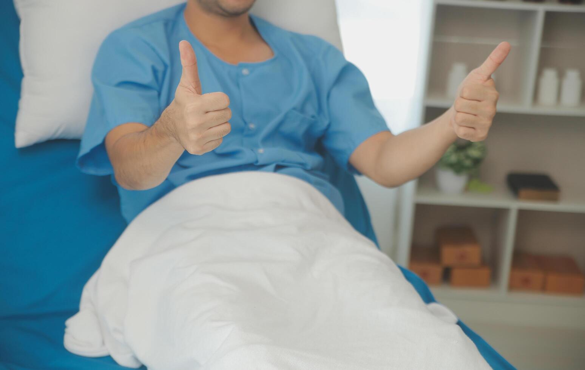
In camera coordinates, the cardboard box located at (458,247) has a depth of 2.828 metres.
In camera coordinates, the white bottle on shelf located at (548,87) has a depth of 2.691 metres.
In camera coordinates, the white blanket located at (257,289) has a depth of 1.680 metres.
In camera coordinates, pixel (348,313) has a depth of 1.666 metres.
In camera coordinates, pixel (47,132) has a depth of 2.030 metres.
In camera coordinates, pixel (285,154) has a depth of 2.011 metres.
